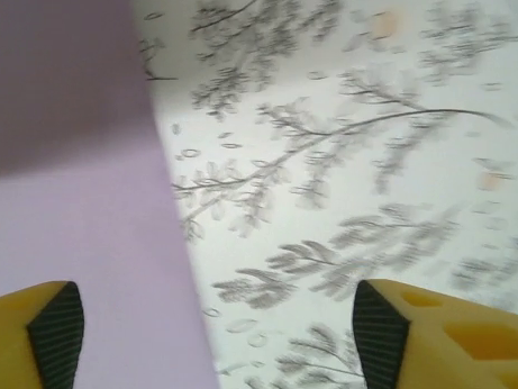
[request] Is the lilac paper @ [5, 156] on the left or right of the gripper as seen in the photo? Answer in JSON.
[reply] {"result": "left"}
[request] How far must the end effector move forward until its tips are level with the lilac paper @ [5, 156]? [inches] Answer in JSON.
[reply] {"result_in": 1.8}
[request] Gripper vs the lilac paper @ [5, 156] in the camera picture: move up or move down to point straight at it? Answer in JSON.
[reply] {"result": "up"}
